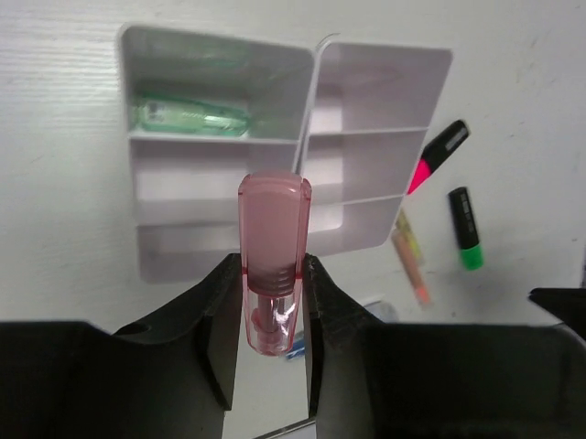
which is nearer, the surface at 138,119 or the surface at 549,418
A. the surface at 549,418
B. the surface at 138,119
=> A
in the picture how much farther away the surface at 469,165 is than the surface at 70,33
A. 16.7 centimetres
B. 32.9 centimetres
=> A
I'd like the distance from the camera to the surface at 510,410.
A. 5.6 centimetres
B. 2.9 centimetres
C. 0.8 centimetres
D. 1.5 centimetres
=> B
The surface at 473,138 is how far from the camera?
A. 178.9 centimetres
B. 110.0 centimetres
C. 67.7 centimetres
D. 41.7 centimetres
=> D
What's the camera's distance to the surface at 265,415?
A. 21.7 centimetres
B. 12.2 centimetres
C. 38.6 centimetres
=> C
